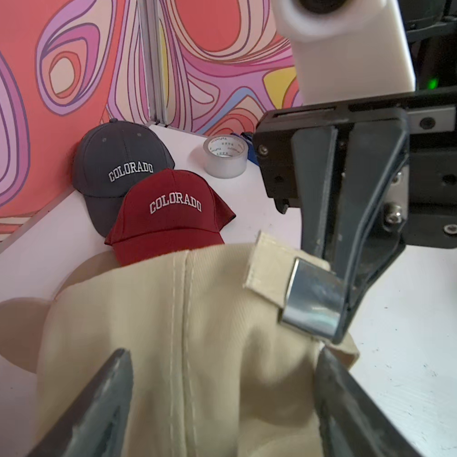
1. If the gripper closed right now aiming at the red cap at 174,214, on which side of the gripper, from the camera's view, would the red cap at 174,214 be left behind, left or right?
Left
2. Reading the photo as a north-up map, which of the beige cap at 222,405 or the red cap at 174,214 would you reach first when walking in from its southern edge?
The beige cap
